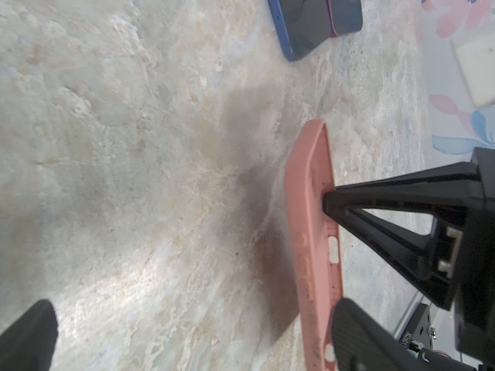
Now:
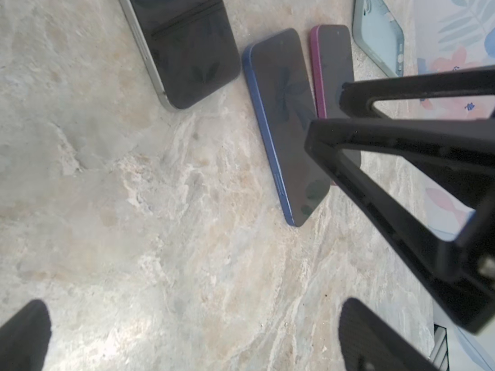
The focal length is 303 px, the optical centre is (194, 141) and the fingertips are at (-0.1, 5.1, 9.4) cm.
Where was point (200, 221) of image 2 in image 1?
[184, 8]
